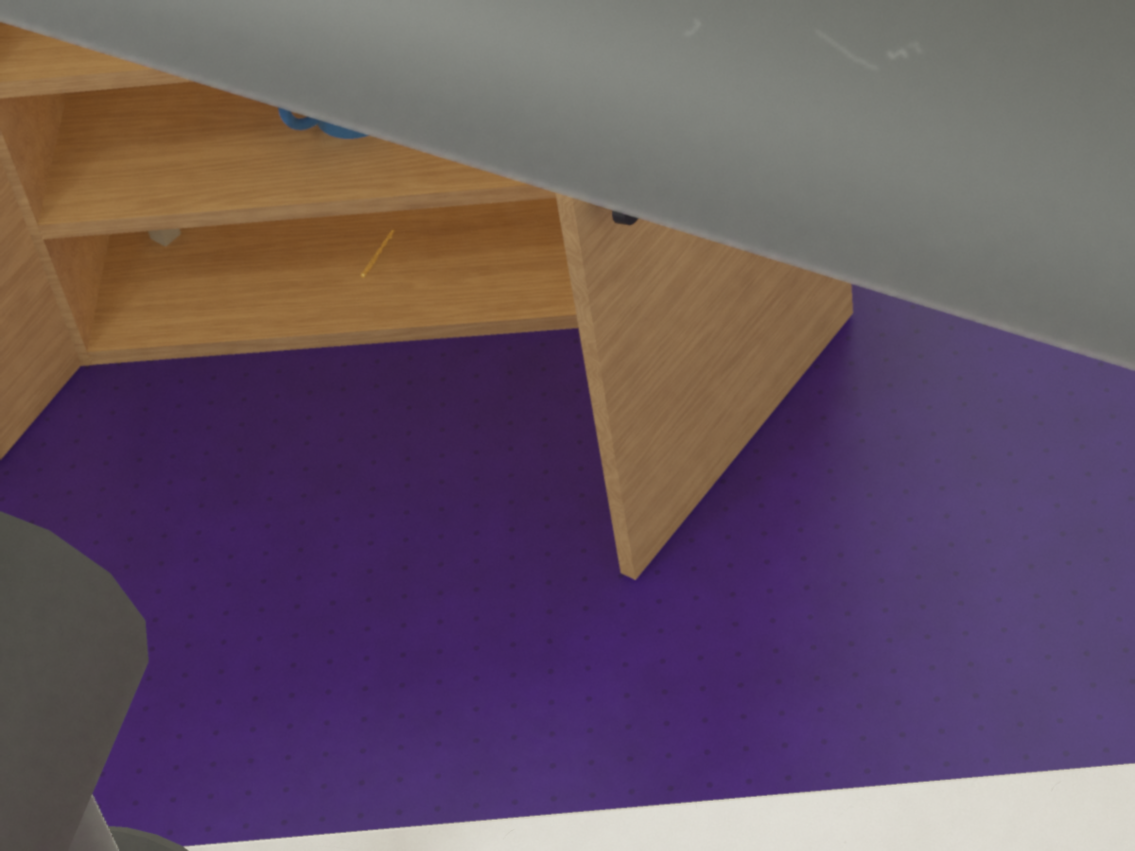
| depth reading for point (291, 116) (centimeters) | 206.1 |
| measured depth of point (136, 835) (centimeters) | 76.9 |
| point (179, 512) distance from lens (centimeters) | 207.1 |
| point (179, 512) → point (717, 178) length (centimeters) | 175.4 |
| distant one of point (86, 801), point (493, 409) | point (493, 409) |
